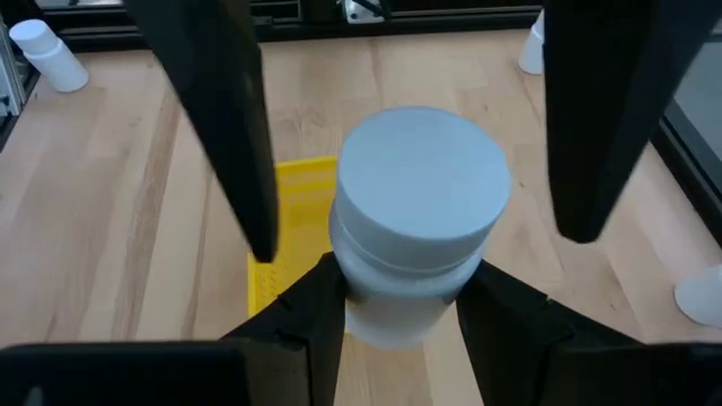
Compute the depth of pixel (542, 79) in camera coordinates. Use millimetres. 462 millimetres
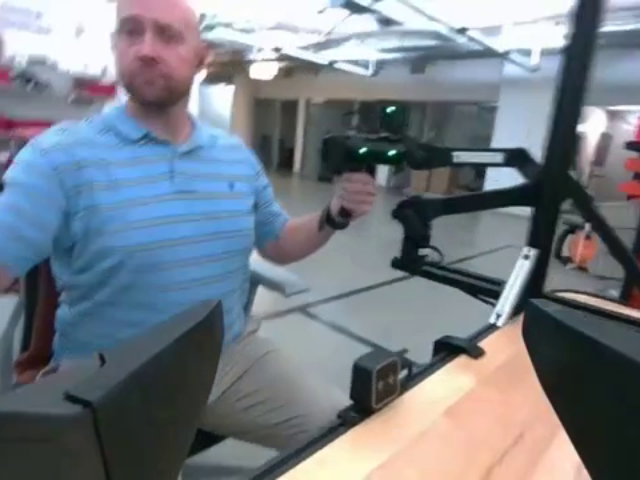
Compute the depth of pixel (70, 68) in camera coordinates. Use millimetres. 4225 millimetres
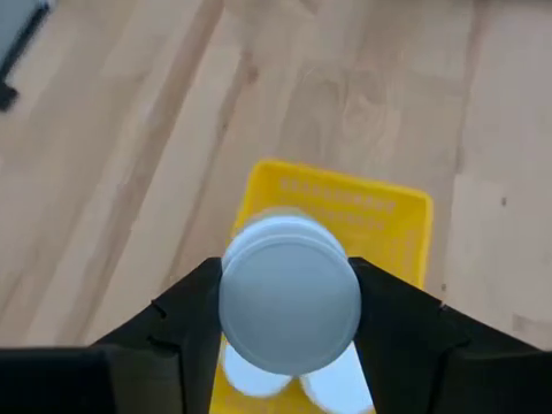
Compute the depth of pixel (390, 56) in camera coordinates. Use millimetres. 346 millimetres
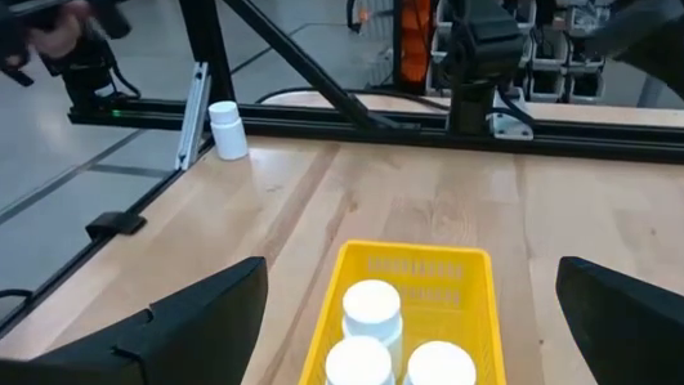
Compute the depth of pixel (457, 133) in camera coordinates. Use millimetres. 554 millimetres
